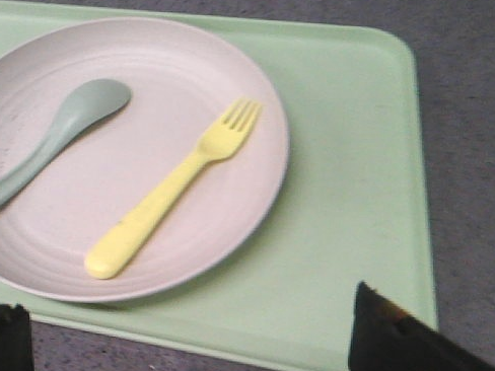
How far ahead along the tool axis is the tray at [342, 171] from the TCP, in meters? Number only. 0.215
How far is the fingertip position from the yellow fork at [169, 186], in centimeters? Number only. 20.4
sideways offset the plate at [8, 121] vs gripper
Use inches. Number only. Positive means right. -5.0
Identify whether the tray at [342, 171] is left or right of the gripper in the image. right
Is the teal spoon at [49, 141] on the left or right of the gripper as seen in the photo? left
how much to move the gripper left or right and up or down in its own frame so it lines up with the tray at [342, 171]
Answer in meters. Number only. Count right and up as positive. (0.103, -0.026)
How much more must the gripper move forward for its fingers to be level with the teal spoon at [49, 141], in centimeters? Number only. 23.7
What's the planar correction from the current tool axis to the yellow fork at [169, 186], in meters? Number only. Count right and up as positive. (-0.009, -0.032)
